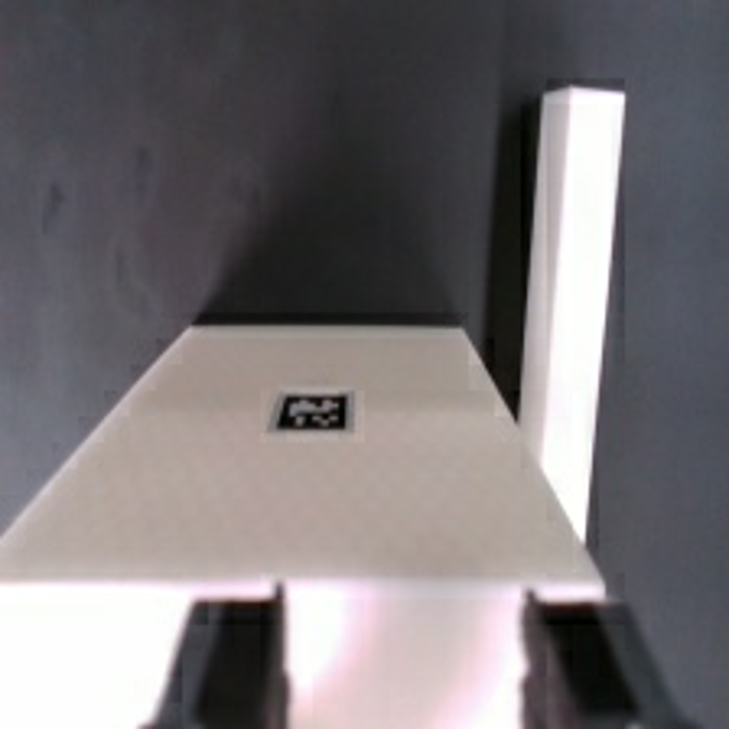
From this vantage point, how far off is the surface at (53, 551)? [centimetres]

9.9

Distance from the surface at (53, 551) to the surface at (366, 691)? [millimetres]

62

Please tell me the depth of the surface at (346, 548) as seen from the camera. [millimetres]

99

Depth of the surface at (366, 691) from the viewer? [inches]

3.7

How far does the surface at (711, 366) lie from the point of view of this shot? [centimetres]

23.3

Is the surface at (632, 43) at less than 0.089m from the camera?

No.

